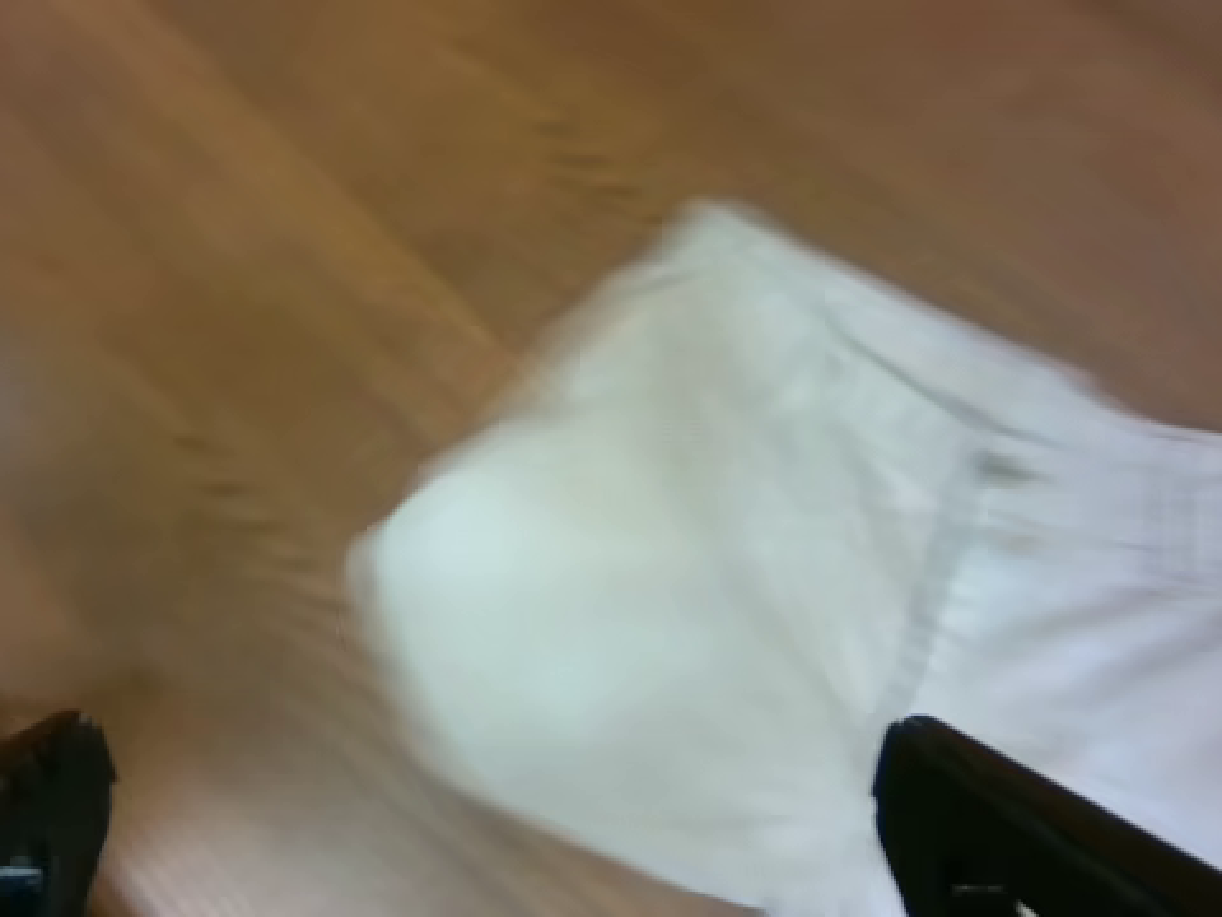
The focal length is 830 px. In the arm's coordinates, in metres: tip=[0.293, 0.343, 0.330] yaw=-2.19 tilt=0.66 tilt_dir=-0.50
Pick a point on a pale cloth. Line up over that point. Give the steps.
Pale cloth: pixel (808, 523)
Going straight down, the gripper lands at: (556, 669)
Error right in the picture ≈ 0.131 m
Error up in the picture ≈ 0.073 m
Picture right, in the arm's axes = (cos(yaw), sin(yaw)) = (cos(-2.19), sin(-2.19)) = (-0.580, -0.814)
Picture up, in the arm's axes = (-sin(yaw), cos(yaw)) = (0.814, -0.580)
Move = error right × picture right + error up × picture up = 0.131 × (-0.580, -0.814) + 0.073 × (0.814, -0.580) = (-0.017, -0.149) m
New position = tip + move = (0.293, 0.343) + (-0.017, -0.149) = (0.276, 0.194) m
Length of the move = √((-0.017)² + (-0.149)²) = 0.150 m
Lined up to begin with (within 0.02 m)? 0.150 ≥ 0.02, so no
